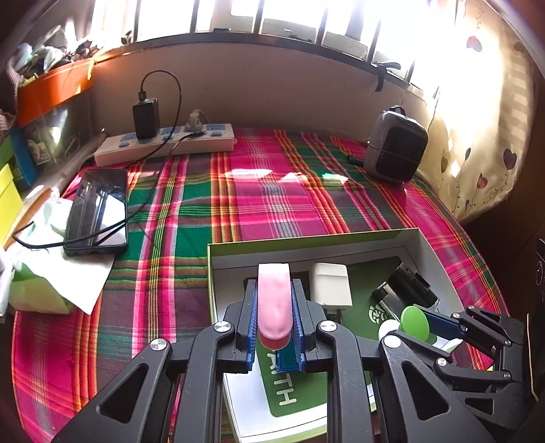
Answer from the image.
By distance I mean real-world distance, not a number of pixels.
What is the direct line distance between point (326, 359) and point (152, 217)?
~0.221 m
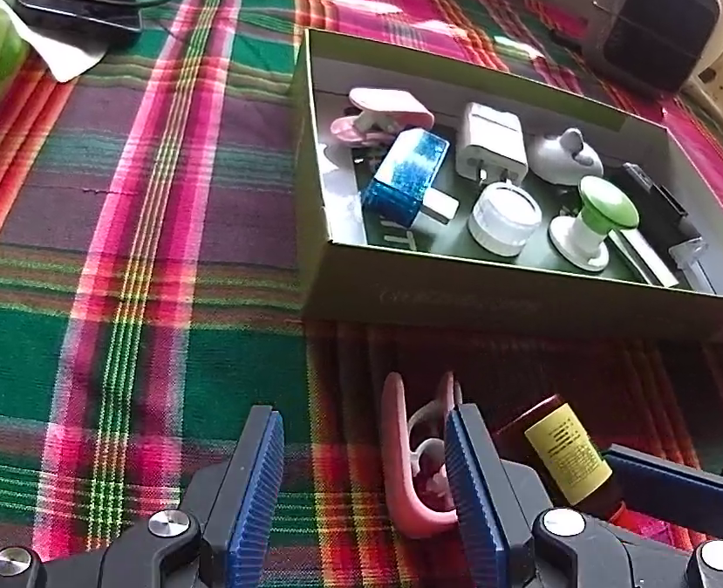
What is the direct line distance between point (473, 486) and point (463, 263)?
~0.082 m
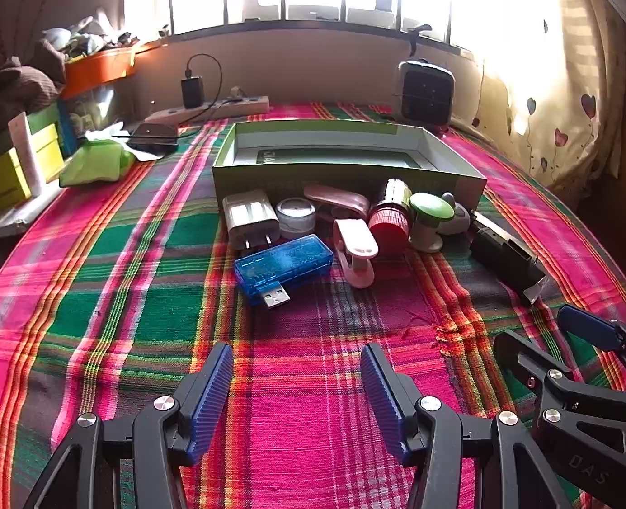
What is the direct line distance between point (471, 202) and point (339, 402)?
~0.225 m
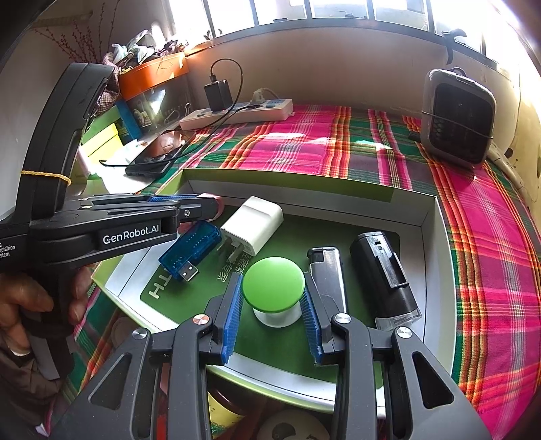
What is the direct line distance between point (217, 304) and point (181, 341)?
~0.028 m
